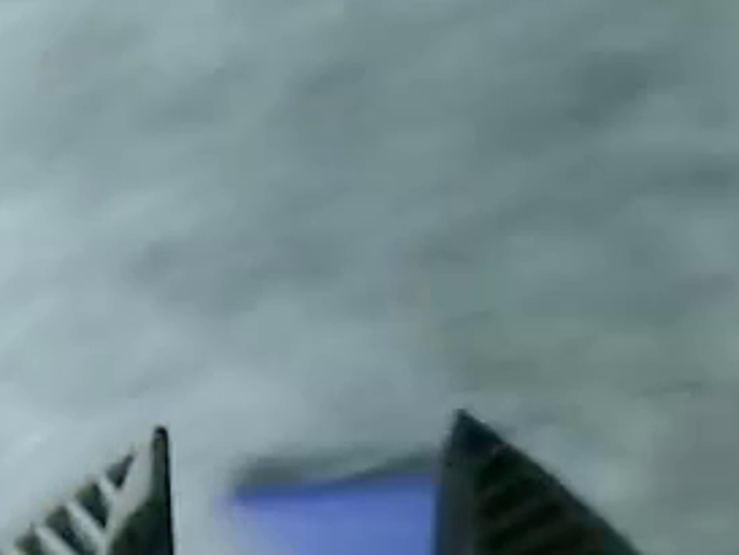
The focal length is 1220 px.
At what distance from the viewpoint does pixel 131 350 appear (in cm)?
17.1

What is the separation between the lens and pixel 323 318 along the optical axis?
173 millimetres

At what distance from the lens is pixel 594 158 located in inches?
6.88

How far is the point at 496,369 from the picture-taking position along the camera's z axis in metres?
0.175

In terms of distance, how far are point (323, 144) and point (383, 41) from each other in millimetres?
16

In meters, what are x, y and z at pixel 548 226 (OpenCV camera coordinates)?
(0.025, -0.007, 0.175)

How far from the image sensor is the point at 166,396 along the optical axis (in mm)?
172

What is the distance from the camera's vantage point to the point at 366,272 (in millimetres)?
173

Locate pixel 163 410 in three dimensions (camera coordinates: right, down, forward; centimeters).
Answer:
(-2.9, 1.9, 17.2)

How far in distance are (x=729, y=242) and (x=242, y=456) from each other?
0.076m

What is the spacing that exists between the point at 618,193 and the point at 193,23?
0.064 meters

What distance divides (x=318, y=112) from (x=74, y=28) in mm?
36

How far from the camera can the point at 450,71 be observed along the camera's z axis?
17.3 cm

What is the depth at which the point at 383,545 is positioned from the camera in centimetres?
17.2

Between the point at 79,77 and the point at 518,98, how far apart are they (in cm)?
6.1

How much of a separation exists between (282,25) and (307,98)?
1.1 cm

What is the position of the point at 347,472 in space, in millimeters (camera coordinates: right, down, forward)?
(-3, 28, 175)

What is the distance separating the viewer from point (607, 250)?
0.576 feet
